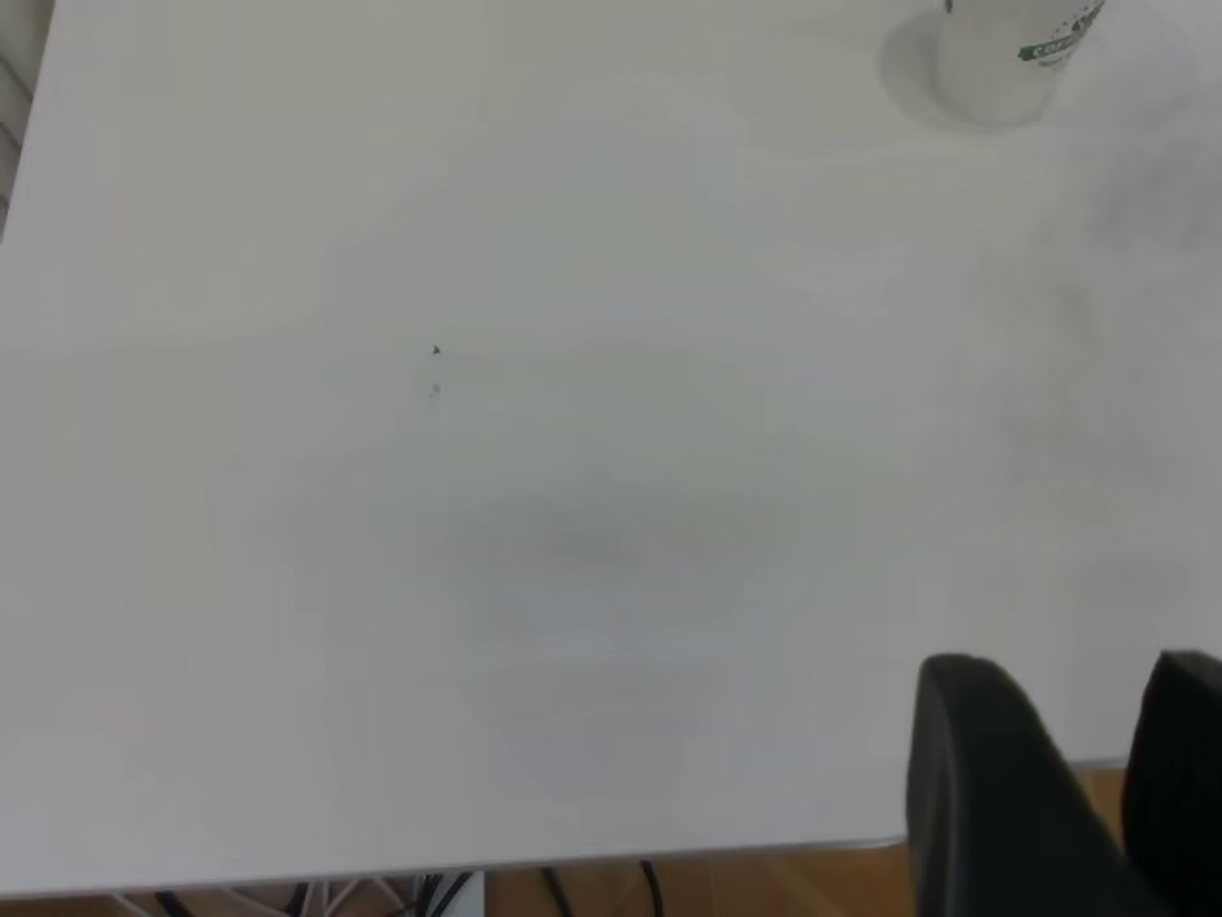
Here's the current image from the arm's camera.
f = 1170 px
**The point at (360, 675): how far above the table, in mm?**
0 mm

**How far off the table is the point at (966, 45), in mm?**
44 mm

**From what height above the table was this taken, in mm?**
483 mm

